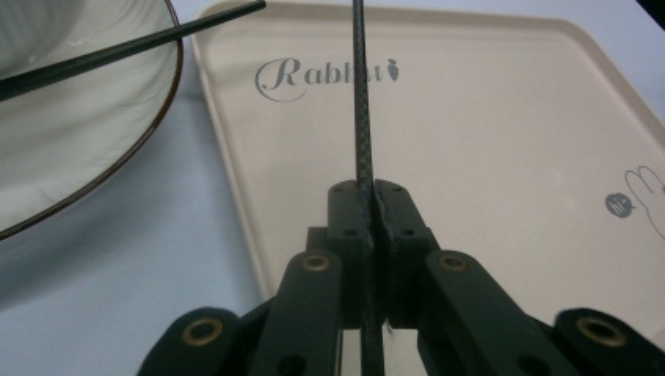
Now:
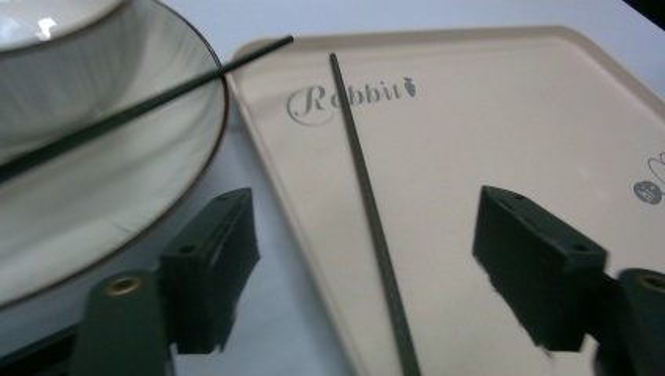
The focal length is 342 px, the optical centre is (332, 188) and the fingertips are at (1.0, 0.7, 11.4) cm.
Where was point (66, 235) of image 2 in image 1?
out of view
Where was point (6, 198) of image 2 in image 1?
out of view
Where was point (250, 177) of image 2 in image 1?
[203, 151]
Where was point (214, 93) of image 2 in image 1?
[168, 56]
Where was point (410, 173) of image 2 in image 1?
[377, 162]
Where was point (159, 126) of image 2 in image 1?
[105, 85]
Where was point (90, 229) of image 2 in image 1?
[11, 194]
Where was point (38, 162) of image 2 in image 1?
out of view
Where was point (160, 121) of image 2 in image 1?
[108, 80]
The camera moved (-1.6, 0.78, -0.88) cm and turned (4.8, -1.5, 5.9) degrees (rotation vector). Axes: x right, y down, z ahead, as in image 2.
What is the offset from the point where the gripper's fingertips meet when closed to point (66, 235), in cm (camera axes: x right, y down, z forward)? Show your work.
In image 1: out of view, so can't triangulate
Depth by eye ≈ 12.9 cm
Right of the camera ≈ -10.2 cm
Down from the camera ≈ 1.8 cm
From the fingertips = (right, down, depth) - fingertips = (-10.2, 1.8, 12.9) - (1.0, 0.7, 11.4) = (-11.2, 1.1, 1.5) cm
Between the fingers? no
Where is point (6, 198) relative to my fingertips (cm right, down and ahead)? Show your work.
In image 1: out of view, so can't triangulate
Depth by eye ≈ 13.2 cm
Right of the camera = (x - centre x) × depth / focal length = (6 - 332) × 13.2 / 342 = -12.6 cm
Down from the camera = (y - centre y) × depth / focal length = (198 - 188) × 13.2 / 342 = 0.4 cm
From the fingertips = (right, down, depth) - fingertips = (-12.6, 0.4, 13.2) - (1.0, 0.7, 11.4) = (-13.6, -0.3, 1.8) cm
Between the fingers? no
